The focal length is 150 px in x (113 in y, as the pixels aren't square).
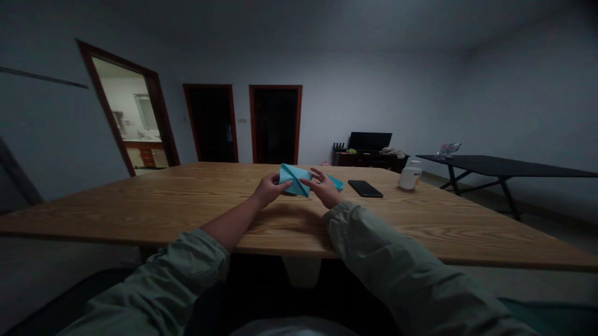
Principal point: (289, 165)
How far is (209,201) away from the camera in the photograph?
45.1cm

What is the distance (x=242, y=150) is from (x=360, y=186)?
2507 millimetres

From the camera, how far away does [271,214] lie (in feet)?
1.305

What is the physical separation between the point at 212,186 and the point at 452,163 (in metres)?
2.235

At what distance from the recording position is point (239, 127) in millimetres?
2579

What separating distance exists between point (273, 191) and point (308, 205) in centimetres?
14.9

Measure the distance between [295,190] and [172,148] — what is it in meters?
2.849

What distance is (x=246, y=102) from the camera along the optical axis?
2429 mm

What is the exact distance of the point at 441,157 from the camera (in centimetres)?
162.1

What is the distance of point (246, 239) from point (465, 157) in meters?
2.202

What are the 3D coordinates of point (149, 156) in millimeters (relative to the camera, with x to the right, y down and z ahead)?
(-2423, -210, 2524)

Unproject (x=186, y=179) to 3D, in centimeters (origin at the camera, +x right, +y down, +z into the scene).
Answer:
(-47.3, 8.2, 67.0)

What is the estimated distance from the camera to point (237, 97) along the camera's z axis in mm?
2387

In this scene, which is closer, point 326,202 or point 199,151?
point 326,202

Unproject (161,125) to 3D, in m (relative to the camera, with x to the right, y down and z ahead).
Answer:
(-1.928, -0.800, 2.194)

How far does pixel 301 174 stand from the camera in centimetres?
41.7

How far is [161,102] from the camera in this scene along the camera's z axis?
6.737 feet

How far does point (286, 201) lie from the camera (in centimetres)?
45.9

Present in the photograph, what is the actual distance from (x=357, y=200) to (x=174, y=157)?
3.008 m
